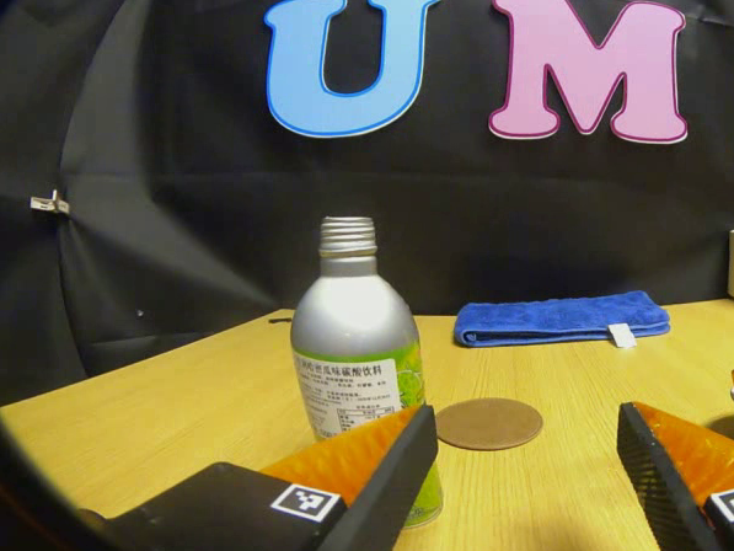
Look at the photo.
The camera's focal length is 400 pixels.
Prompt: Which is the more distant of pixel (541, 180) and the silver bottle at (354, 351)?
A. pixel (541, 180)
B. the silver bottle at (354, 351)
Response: A

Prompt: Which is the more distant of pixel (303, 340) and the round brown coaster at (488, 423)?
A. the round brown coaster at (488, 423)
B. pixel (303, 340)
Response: A

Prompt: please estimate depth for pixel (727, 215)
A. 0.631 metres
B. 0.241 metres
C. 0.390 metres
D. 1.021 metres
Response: C

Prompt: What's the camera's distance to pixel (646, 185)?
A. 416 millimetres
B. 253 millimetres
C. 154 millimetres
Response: A

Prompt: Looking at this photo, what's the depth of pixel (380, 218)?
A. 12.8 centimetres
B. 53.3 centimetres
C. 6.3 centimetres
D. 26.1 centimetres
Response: B

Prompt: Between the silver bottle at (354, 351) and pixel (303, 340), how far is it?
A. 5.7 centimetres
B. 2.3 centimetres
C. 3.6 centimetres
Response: B

